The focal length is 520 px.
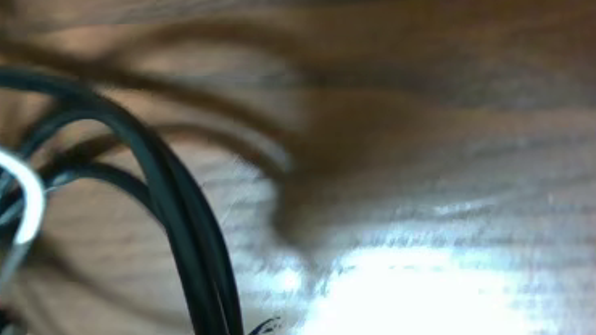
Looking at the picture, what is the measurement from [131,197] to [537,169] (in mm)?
81

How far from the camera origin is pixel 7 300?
0.13 m

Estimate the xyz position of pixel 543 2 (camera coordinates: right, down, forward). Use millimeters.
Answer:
(38, -25, 89)

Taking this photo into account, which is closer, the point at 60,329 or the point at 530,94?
the point at 530,94

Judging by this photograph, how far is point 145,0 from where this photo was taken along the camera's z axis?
101 mm

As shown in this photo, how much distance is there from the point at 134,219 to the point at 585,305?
9.3 cm

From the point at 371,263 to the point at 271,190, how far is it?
25 millimetres

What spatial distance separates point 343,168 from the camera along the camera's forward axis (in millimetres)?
104

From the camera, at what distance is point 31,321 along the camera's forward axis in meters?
0.13

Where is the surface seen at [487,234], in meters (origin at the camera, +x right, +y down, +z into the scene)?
(0.035, 0.013, 0.103)

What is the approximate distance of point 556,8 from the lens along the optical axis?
0.09m

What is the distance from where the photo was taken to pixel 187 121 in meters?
0.11

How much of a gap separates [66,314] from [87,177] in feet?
0.13

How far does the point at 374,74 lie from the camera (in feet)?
0.32

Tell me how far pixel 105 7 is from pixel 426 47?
62 millimetres

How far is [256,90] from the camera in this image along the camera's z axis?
0.10m

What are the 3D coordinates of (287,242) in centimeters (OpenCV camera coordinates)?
(-0.2, 1.6, 11.2)

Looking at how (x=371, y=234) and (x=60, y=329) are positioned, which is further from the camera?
(x=60, y=329)

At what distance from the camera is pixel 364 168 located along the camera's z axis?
104 mm
